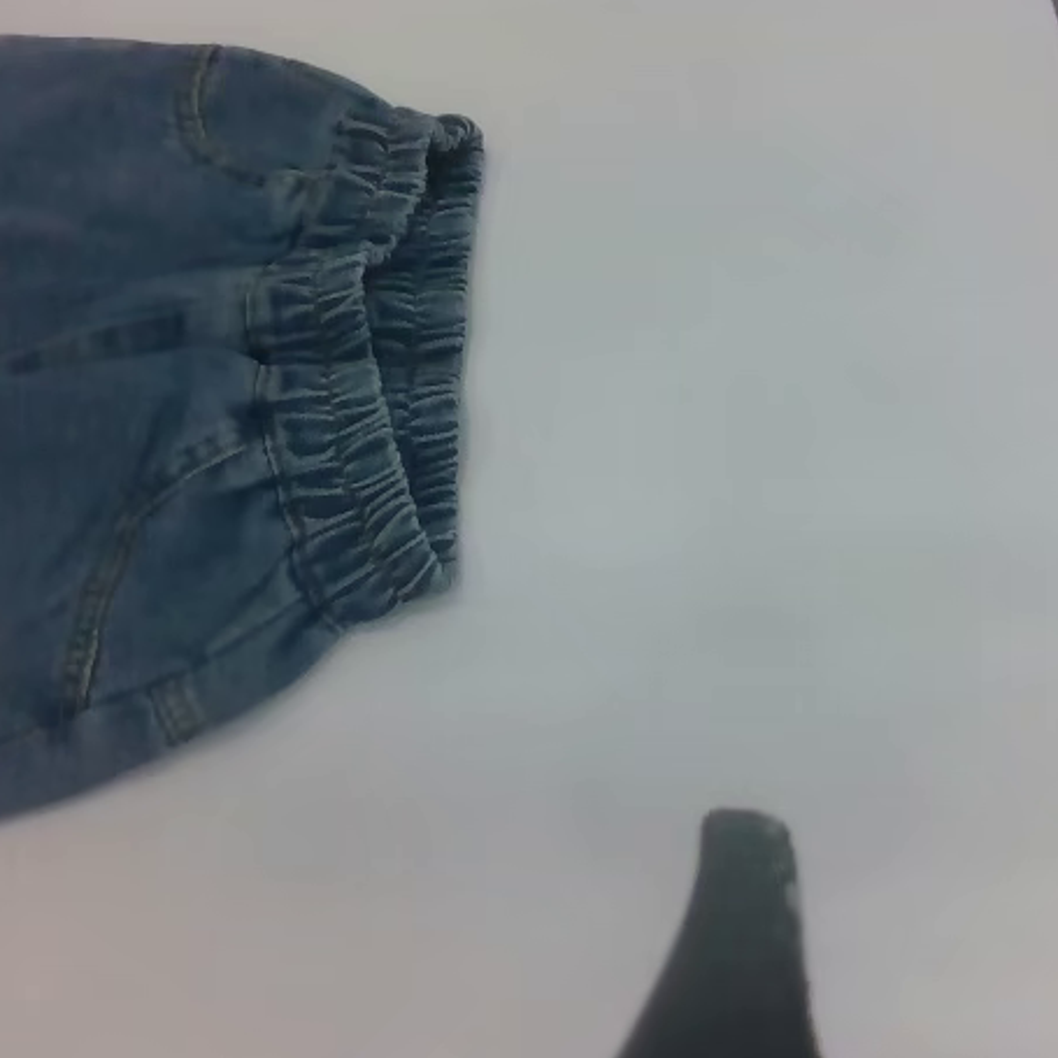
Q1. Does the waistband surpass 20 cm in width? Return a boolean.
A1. false

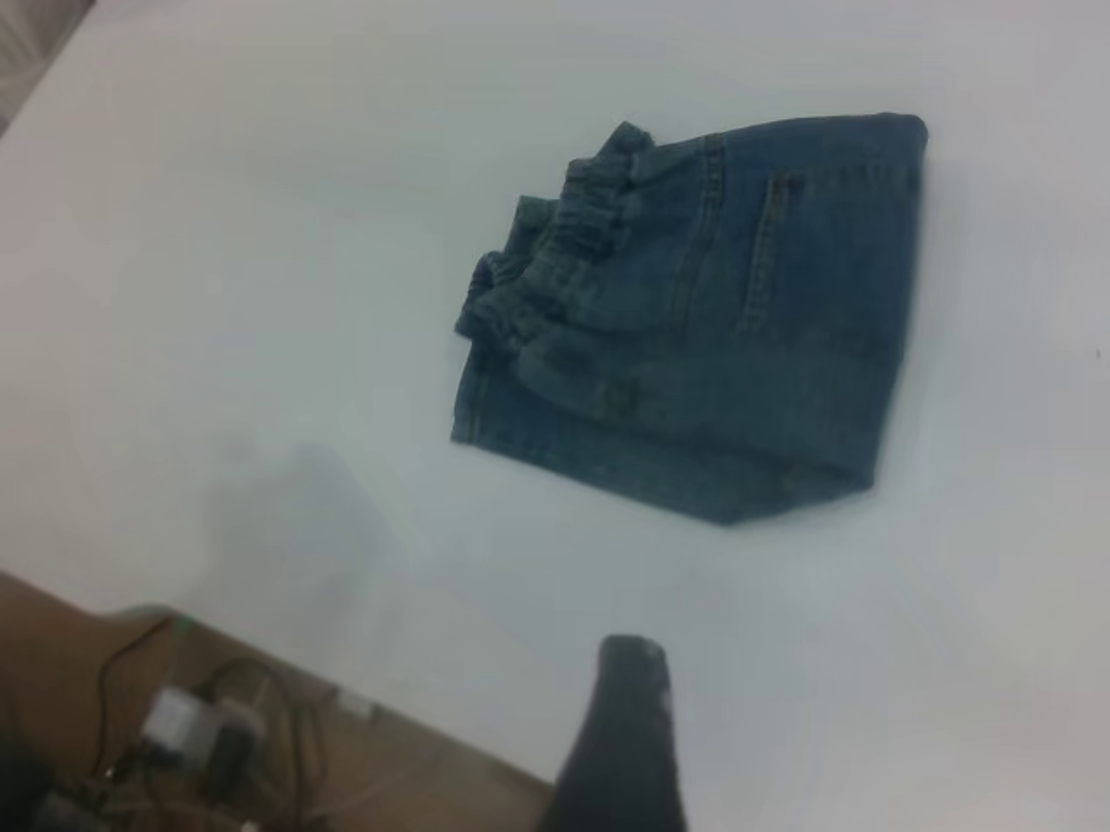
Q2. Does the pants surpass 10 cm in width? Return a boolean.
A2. true

